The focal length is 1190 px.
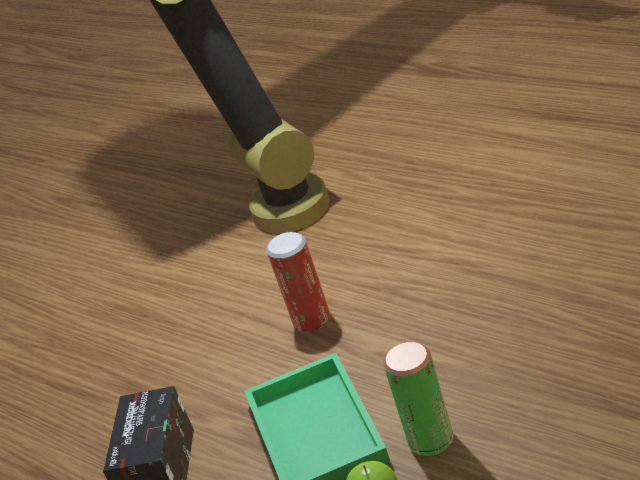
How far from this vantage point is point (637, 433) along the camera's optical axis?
4.251 ft

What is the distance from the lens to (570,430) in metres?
1.325

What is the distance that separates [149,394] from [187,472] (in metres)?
0.105

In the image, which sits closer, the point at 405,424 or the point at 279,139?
the point at 405,424

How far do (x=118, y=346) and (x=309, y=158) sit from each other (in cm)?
38.9

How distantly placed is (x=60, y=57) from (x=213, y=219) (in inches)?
34.49

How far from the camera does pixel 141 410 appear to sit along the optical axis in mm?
1425

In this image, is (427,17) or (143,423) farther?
(427,17)

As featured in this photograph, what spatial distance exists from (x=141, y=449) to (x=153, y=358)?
0.897 ft

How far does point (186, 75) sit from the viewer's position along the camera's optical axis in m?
2.330

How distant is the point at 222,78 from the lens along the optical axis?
5.399 feet

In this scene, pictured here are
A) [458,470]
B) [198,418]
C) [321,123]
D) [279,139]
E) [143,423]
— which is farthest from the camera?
[321,123]

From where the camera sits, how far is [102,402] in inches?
62.31

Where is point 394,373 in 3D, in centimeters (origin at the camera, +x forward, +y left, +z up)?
(127.9, -8.0, -14.4)

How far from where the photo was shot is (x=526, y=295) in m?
1.530

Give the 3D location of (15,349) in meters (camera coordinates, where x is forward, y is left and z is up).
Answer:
(1.734, 0.445, -0.160)

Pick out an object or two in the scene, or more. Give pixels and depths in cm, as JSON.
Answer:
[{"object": "tray", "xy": [315, 423], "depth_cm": 143.8}, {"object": "can", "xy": [418, 398], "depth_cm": 129.2}]

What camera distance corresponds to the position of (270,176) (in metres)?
1.729
